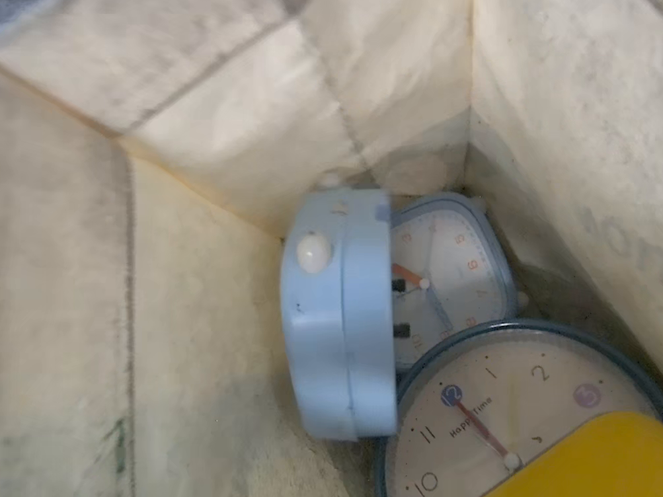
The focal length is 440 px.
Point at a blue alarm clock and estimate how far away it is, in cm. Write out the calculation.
Pixel: (339, 286)
Edge pixels: (329, 190), (357, 437)
Span in the image = √((357 - 329)² + (437 - 190)²) = 249 px
Actual span ≈ 8.9 cm
Distance = focal length · actual span / span in the image = 440 · 8.9 / 249 = 15.7 cm
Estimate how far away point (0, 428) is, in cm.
7.8
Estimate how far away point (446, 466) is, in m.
0.20
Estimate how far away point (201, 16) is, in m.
0.09
